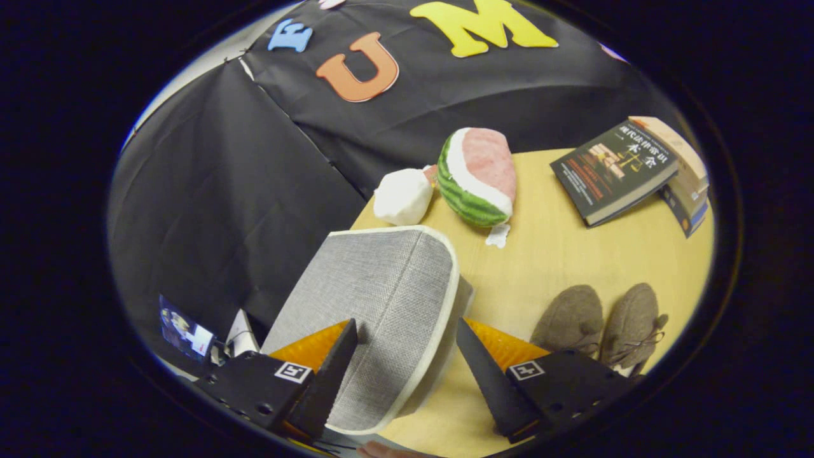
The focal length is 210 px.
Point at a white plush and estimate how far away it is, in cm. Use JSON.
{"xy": [402, 195], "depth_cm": 43.5}
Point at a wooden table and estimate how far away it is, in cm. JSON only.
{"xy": [559, 254], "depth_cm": 25.3}
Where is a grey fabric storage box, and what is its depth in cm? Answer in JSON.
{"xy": [382, 299], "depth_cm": 15.9}
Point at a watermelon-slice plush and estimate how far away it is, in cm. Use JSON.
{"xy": [479, 177], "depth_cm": 30.8}
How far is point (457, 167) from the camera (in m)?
0.33
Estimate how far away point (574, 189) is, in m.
0.26
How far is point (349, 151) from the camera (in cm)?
82.4
